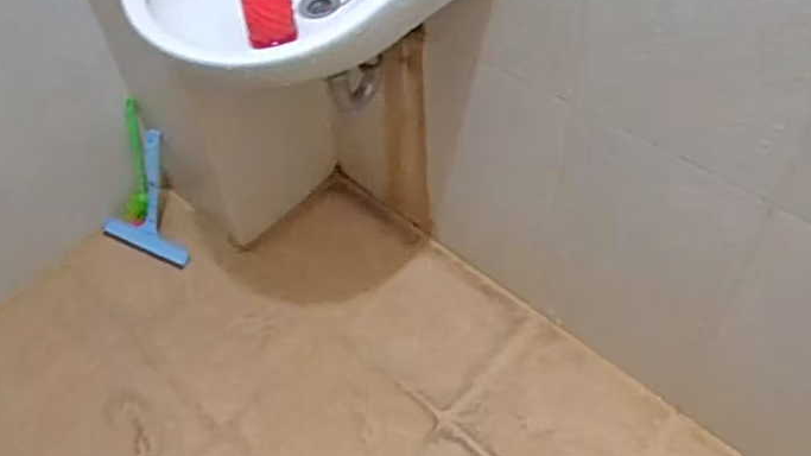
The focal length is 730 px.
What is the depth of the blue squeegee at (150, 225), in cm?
164.3
